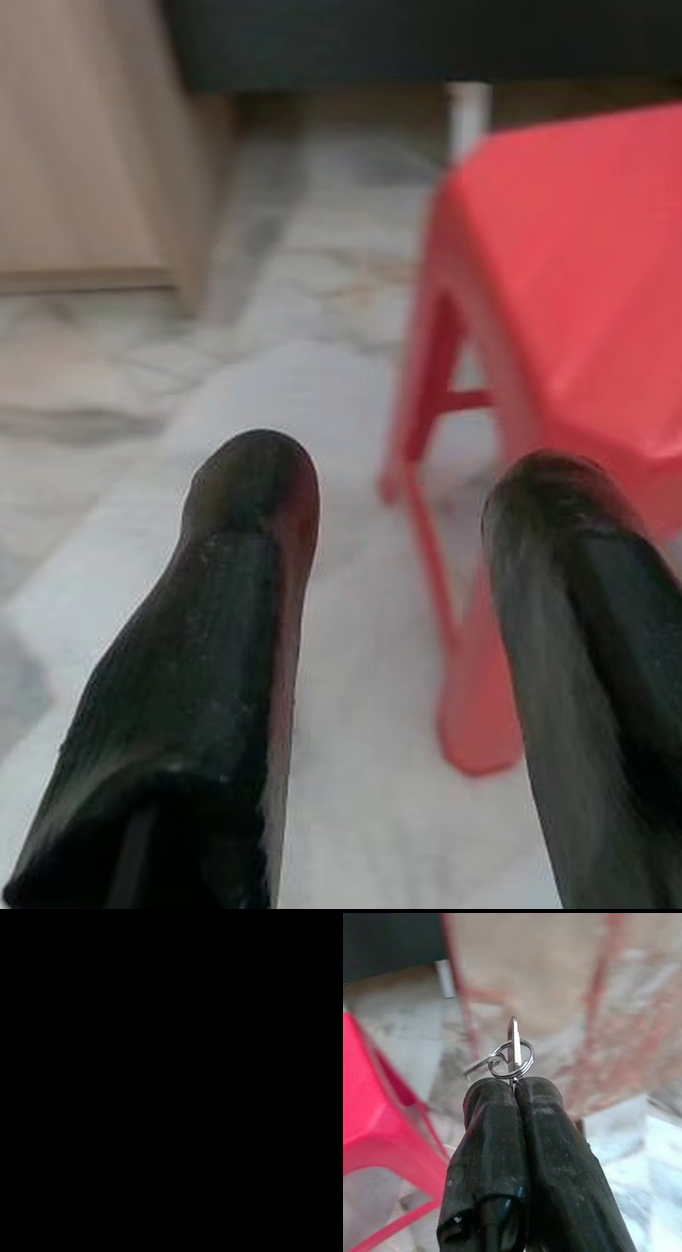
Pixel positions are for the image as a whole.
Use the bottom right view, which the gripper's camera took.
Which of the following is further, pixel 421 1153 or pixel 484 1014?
pixel 421 1153

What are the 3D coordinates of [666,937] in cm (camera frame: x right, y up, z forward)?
(15.3, 14.4, 28.7)

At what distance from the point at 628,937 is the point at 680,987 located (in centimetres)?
14.0

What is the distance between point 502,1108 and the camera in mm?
71

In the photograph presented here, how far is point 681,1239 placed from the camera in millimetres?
672

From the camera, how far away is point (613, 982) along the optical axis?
0.304 meters

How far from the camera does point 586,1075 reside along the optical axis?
1.422 ft

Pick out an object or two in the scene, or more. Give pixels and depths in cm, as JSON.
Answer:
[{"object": "key", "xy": [513, 1058], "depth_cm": 10.4}]

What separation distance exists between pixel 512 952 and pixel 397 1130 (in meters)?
0.254

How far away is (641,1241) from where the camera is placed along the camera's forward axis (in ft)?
2.179

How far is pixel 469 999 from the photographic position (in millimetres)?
244

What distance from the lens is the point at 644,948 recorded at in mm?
284

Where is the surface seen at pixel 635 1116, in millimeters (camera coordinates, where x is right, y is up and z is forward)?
(354, -97, 840)

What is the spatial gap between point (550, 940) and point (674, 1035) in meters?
0.317

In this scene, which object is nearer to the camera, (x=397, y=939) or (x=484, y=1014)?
(x=484, y=1014)

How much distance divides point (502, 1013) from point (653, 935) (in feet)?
0.539

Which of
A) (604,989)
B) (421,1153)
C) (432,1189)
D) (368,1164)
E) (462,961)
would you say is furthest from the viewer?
(432,1189)

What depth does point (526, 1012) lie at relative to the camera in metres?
0.284
